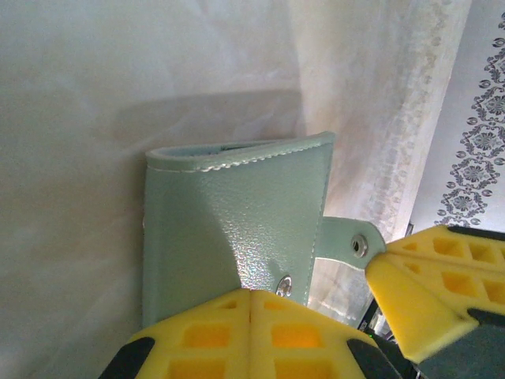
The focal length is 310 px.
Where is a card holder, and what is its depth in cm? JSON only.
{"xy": [237, 214], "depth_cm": 7.8}
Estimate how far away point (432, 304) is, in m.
0.107
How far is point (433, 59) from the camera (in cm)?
30.6
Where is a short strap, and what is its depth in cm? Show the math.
Location: (345, 241)
Edge pixels: (345, 263), (357, 220)
Apparent span = √((357 - 345)² + (263 - 220)²) = 45 px
Physical span ≈ 2.0 cm
Depth = focal length × physical span / apparent span = 310 × 2.0 / 45 = 13.8 cm
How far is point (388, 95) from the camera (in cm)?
21.1
